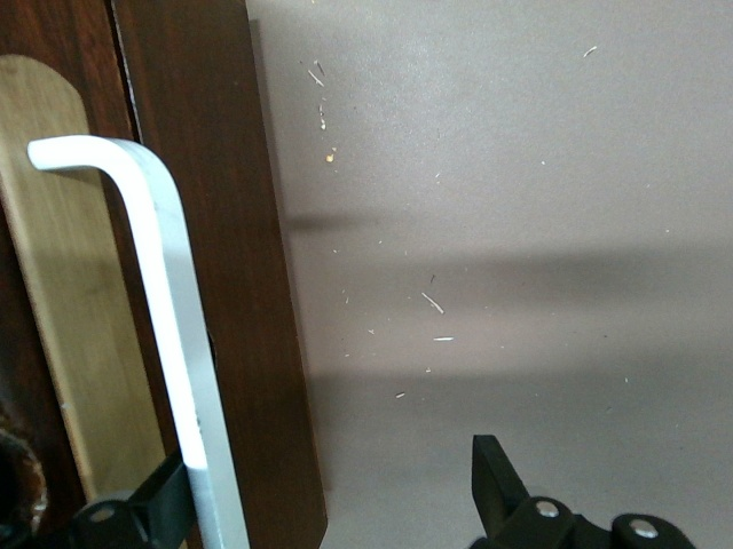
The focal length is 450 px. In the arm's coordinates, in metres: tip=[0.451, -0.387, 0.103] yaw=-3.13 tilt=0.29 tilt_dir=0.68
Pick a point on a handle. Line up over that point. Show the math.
Handle: at (173, 332)
Where the gripper would land: (395, 333)
Offset right in the image ≈ -0.033 m
Offset up in the image ≈ 0.059 m
Image right, in the arm's axes = (cos(yaw), sin(yaw)) = (cos(-3.13), sin(-3.13)) = (-1.000, -0.012)
Image up, in the arm's axes = (-sin(yaw), cos(yaw)) = (0.012, -1.000)
Move = offset right · image right + offset up · image up = -0.033 · (-1.000, -0.012) + 0.059 · (0.012, -1.000) = (0.034, -0.059) m
Goal = tip + move = (0.451, -0.387) + (0.034, -0.059) = (0.485, -0.446) m
Distance to move = √(0.034² + (-0.059)²) = 0.068 m
Lined up to begin with (within 0.02 m)? 0.068 ≥ 0.02, so no
